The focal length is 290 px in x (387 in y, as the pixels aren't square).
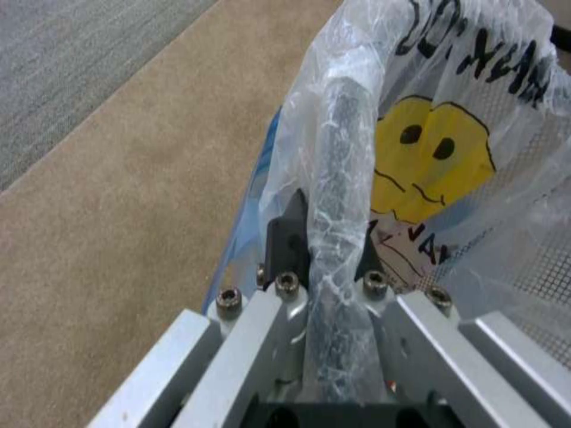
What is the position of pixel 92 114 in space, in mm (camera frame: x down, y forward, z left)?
(-153, 575, 390)

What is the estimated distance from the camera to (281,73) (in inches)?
28.68

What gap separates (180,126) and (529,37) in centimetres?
56.6

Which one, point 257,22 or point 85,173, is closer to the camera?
point 85,173

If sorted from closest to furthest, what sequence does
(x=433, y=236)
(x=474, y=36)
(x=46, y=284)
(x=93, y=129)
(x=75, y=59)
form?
1. (x=474, y=36)
2. (x=433, y=236)
3. (x=46, y=284)
4. (x=93, y=129)
5. (x=75, y=59)

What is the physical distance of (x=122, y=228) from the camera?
46.6 centimetres

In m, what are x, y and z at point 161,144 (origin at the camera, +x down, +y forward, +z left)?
(-0.105, 0.562, 0.245)

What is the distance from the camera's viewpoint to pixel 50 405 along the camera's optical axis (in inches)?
13.49

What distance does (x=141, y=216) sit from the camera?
48.2cm

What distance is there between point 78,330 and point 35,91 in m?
0.437

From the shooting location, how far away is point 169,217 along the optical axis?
487 millimetres

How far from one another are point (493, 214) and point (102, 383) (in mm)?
438

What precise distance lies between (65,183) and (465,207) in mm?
583

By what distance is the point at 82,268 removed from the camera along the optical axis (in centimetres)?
42.6

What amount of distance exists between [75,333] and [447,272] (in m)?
0.447

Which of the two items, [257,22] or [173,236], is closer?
[173,236]

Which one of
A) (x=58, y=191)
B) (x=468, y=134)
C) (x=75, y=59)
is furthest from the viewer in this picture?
(x=75, y=59)

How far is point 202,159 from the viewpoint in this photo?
1.832 feet

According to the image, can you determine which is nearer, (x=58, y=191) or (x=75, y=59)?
(x=58, y=191)

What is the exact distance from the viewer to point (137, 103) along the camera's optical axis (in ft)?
1.993

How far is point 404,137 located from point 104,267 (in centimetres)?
43.7

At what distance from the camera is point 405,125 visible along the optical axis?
179mm

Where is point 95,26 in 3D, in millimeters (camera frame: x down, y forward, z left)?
(-359, 723, 484)
